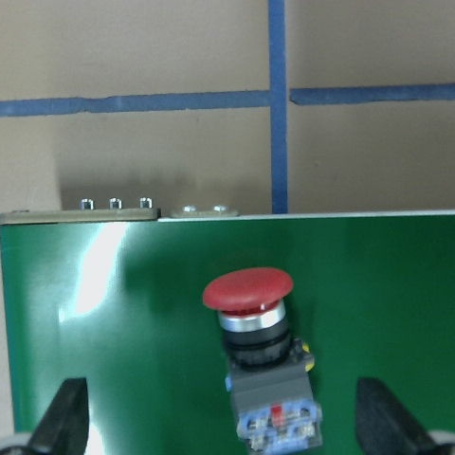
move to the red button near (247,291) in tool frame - 1cm right, 2cm up, 5cm forward
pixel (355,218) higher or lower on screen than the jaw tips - higher
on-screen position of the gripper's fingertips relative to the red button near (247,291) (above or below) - below
